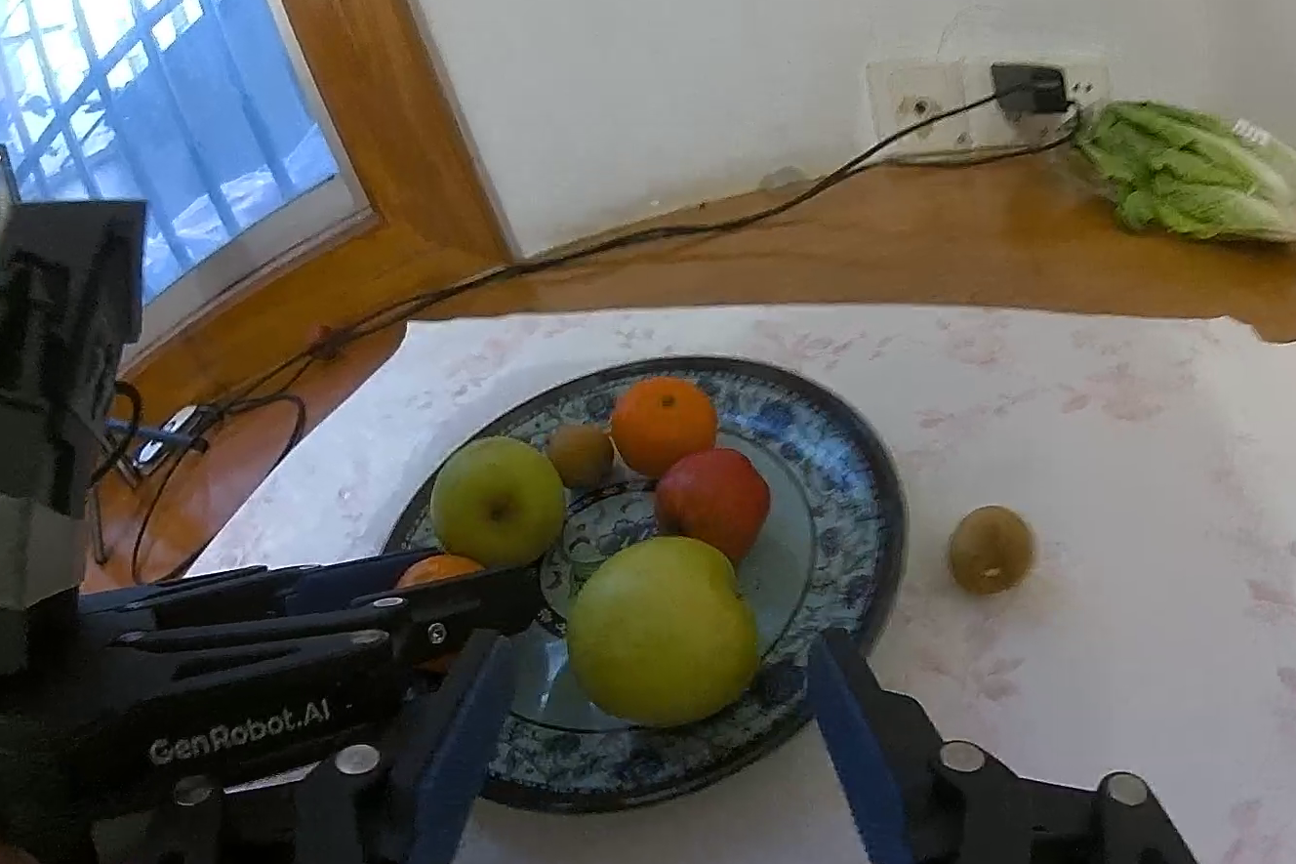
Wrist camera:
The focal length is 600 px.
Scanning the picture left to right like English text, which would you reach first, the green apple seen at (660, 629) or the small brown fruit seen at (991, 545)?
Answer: the green apple
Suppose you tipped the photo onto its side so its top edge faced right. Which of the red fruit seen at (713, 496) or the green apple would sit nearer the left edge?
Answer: the green apple
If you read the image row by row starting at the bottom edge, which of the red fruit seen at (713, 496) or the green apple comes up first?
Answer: the green apple
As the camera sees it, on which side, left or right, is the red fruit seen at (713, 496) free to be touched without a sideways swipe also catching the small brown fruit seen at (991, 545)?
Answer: left
